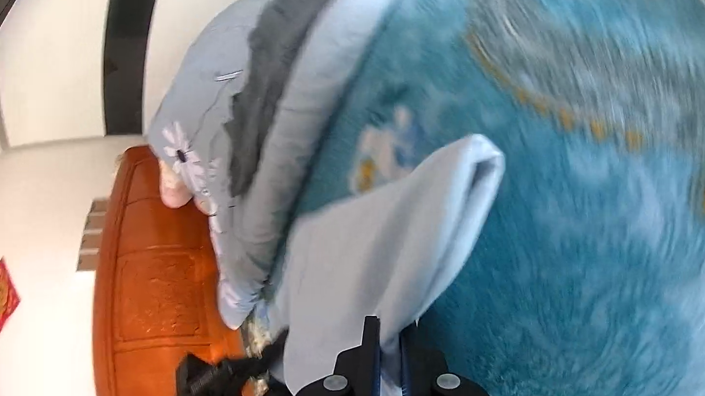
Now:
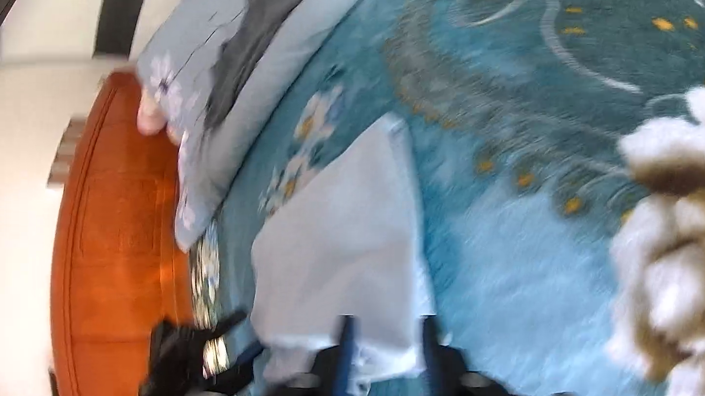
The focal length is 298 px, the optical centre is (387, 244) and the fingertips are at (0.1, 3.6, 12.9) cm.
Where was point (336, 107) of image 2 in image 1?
[411, 138]
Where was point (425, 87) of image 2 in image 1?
[567, 82]
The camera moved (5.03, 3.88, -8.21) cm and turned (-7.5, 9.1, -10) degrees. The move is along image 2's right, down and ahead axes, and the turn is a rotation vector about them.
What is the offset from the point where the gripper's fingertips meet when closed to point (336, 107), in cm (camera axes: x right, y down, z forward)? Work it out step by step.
Same point in image 1: (411, 138)
Lens distortion: too large to triangulate
Estimated depth ≈ 26.4 cm
Right of the camera ≈ -4.9 cm
Down from the camera ≈ -13.3 cm
From the fingertips = (right, down, depth) − fingertips = (-4.9, -13.3, 26.4) − (0.1, 3.6, 12.9) = (-5.0, -16.9, 13.5) cm
Between the fingers? no
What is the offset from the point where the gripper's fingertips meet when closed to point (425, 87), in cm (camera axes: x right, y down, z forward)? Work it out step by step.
Same point in image 1: (567, 82)
Lens distortion: too large to triangulate
Estimated depth ≈ 18.5 cm
Right of the camera ≈ 2.7 cm
Down from the camera ≈ -10.9 cm
From the fingertips = (right, down, depth) − fingertips = (2.7, -10.9, 18.5) − (0.1, 3.6, 12.9) = (2.6, -14.5, 5.6) cm
Between the fingers? no
